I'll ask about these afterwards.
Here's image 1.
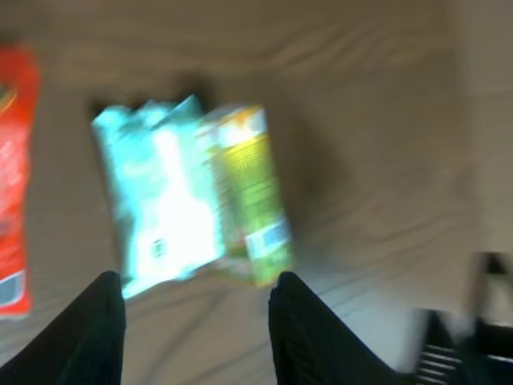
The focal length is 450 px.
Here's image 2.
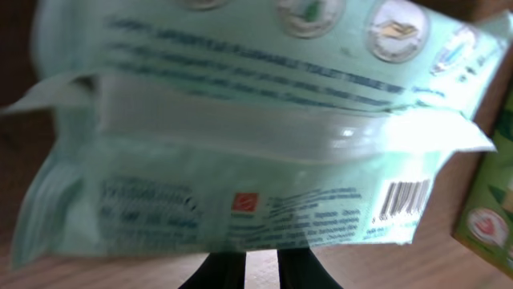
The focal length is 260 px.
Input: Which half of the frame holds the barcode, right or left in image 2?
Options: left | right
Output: right
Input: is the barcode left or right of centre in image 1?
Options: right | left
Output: left
